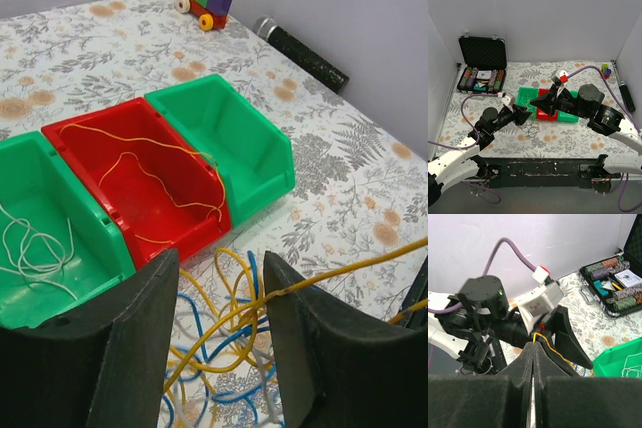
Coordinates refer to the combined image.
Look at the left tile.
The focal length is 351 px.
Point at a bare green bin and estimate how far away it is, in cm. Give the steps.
Location: (240, 134)
Opposite edges: (192, 81), (273, 200)
Size in the image = √((273 - 192)² + (200 - 81)²) = 144 px
True size ≈ 18.5 cm
Depth = focal length × true size / size in the image = 351 × 18.5 / 144 = 45.1 cm
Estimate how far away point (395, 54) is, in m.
0.635
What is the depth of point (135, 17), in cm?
63.4
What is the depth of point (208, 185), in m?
0.373
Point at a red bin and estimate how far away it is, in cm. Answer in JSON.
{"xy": [169, 223], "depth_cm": 40.8}
